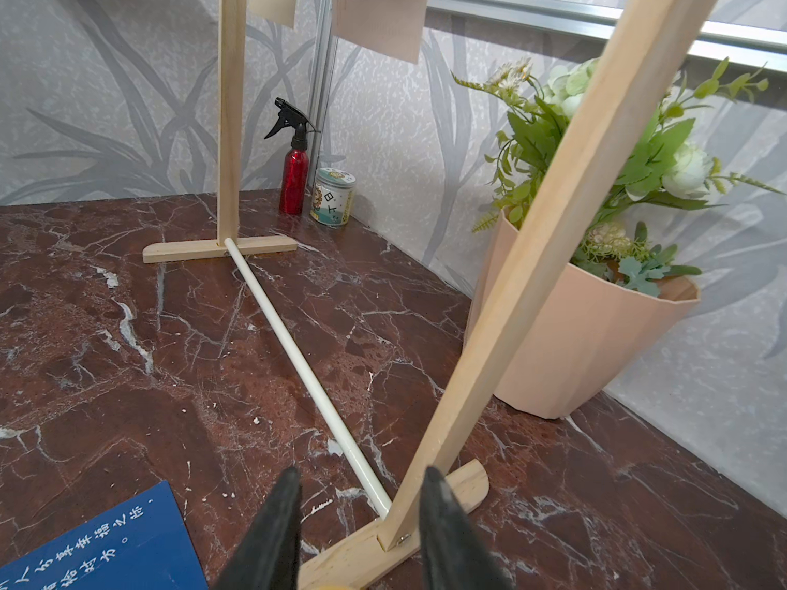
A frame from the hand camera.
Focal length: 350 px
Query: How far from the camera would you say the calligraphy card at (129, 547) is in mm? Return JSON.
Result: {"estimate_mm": 229}
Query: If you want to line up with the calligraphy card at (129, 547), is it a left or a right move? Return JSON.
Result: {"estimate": "left"}
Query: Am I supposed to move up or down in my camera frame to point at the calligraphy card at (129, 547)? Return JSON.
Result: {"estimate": "down"}
